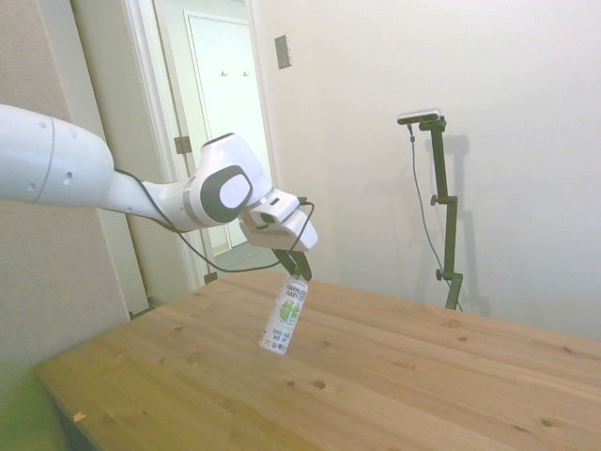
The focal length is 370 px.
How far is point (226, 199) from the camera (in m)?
0.61
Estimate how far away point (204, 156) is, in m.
0.65
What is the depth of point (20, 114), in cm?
41.3
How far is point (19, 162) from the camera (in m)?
0.40
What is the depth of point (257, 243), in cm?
81.4
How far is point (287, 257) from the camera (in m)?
0.80
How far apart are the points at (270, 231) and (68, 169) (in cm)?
38.6
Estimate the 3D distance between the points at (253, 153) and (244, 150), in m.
0.02
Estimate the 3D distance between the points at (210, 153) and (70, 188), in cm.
24.3
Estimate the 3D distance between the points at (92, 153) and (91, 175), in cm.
2.7
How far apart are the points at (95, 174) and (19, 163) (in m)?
0.08
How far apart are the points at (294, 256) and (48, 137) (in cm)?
46.5
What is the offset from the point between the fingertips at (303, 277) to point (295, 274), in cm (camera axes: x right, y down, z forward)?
-1.9, -0.6, 0.0
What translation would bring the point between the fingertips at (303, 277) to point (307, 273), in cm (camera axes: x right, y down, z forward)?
0.8, -1.1, -2.3
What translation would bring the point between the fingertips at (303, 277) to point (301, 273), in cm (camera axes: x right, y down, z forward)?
-0.4, -1.2, -2.9
